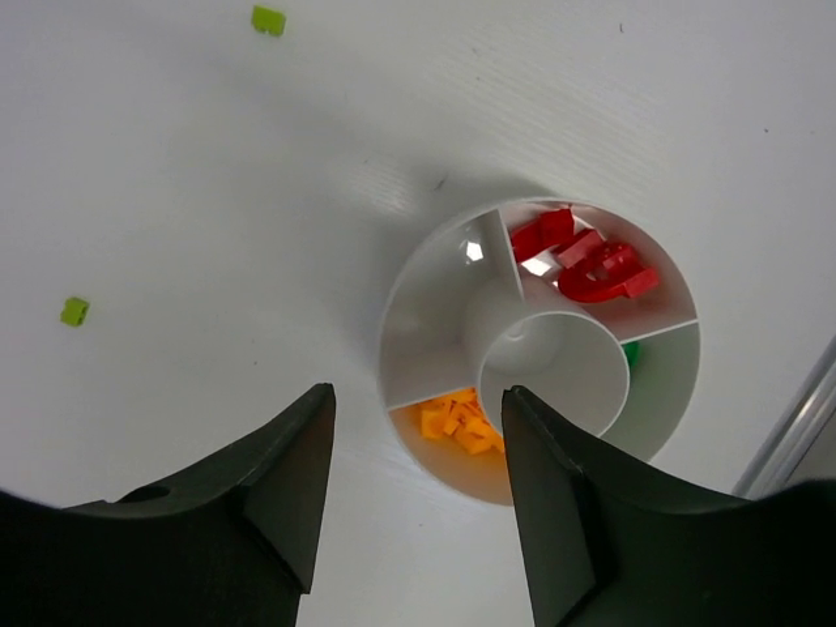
<question>how far left or right do the fingers have to go to be in line with the tiny red plastic brick at [588, 241]
(Unit: centimeters) Format: JSON Count right as positive.</question>
<answer>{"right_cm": 9}</answer>
<question>Forward gap along the approach axis between gripper tips and the tiny red plastic brick at [588, 241] (centimeters)? Format: JSON</question>
<answer>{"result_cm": 12}</answer>
